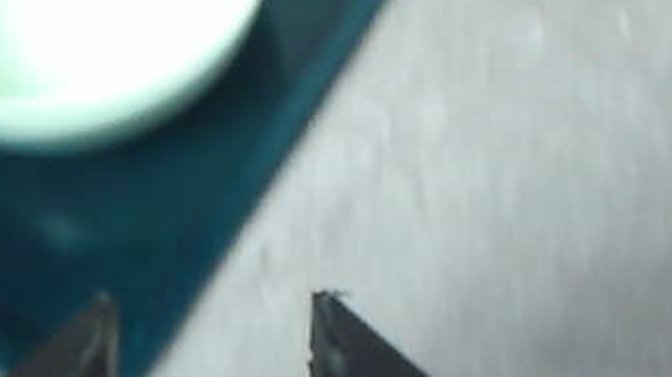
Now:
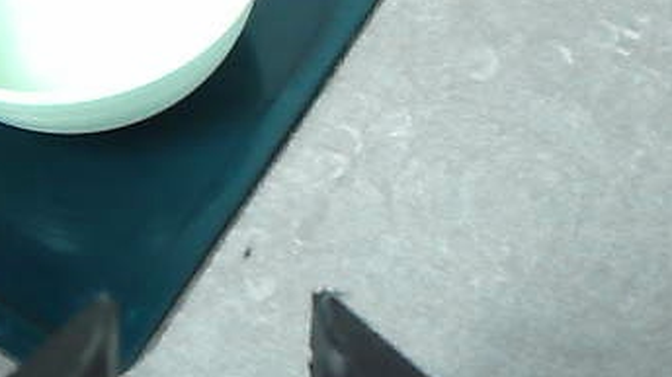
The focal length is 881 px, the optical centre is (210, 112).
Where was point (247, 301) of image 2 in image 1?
[263, 310]
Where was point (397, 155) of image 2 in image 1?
[430, 139]
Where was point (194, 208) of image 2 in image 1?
[205, 206]
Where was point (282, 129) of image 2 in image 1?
[300, 114]
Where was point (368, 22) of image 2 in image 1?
out of view
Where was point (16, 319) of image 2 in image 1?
[14, 336]
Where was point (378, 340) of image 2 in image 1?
on the gripper
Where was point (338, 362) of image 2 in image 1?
on the gripper
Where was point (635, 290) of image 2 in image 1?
out of view
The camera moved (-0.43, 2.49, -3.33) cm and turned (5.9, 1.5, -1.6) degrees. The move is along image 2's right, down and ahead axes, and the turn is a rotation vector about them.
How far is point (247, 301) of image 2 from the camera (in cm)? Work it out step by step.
Same point in image 1: (263, 310)
Lens distortion: small
Corrected for the turn = (263, 310) rotated by (-5.9, -1.5, 1.6) degrees = (234, 409)
Parallax in y = 409 − 301 = 108 px
Pixels from centre = 409 − 112 = 297 px
Depth = (focal length × move down − pixels from centre × move ahead) ÷ parallax = (881 × 2.49 − 297 × (-3.33)) ÷ 108 = (2193.69 − (-989.01)) ÷ 108 = 3182.7 ÷ 108 = 29.5 cm
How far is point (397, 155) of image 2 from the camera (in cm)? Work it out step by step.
Same point in image 1: (430, 139)
Lens distortion: small
Corrected for the turn = (430, 139) rotated by (-5.9, -1.5, 1.6) degrees = (405, 236)
Parallax in y = 236 − 155 = 81 px
Pixels from centre = 236 − 112 = 124 px
Depth = (focal length × move down − pixels from centre × move ahead) ÷ parallax = (881 × 2.49 − 124 × (-3.33)) ÷ 81 = (2193.69 − (-412.92)) ÷ 81 = 2606.61 ÷ 81 = 32.2 cm
